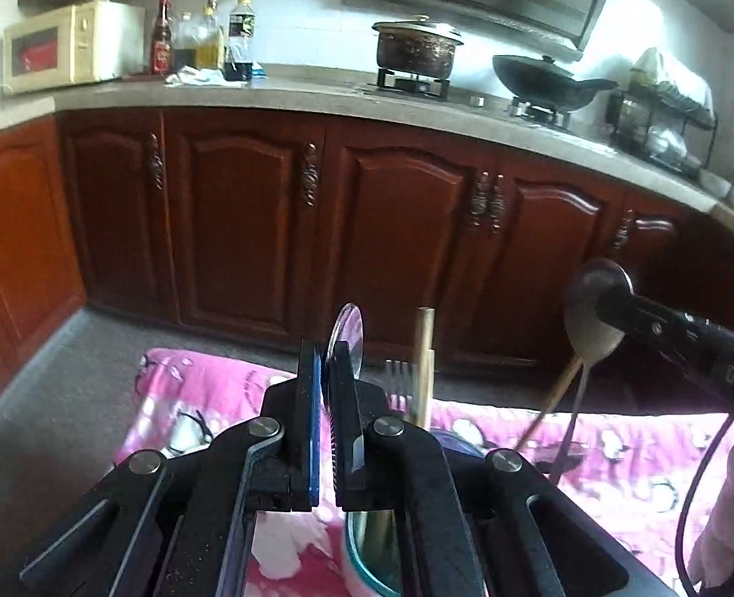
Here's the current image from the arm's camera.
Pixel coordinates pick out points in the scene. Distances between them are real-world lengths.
Q1. Let me check the distance from the spot at (206, 227) to the spot at (221, 252). No need to be exact.
A1. 8 cm

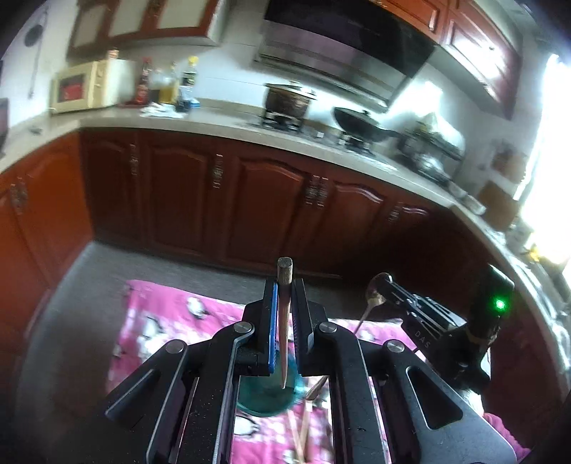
Q2. Let me check the distance from the spot at (216, 292) to the spot at (108, 180). No need to be exact.
A2. 82 cm

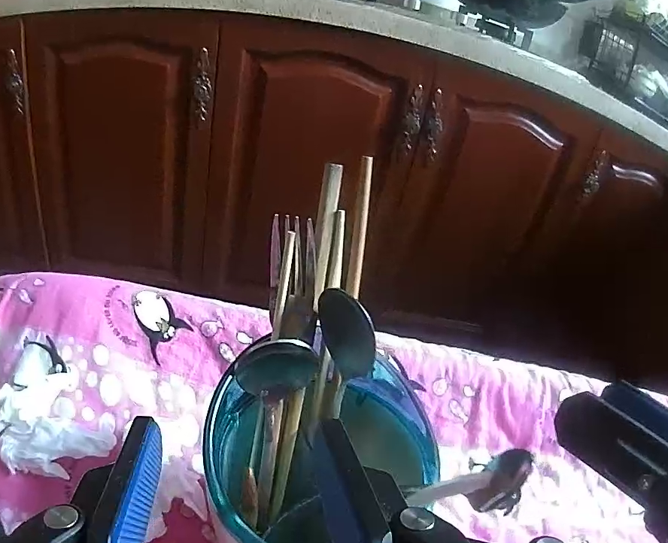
Q3. Let me check the distance from the spot at (47, 382) to the spot at (133, 83). No need to be exact.
A3. 69 cm

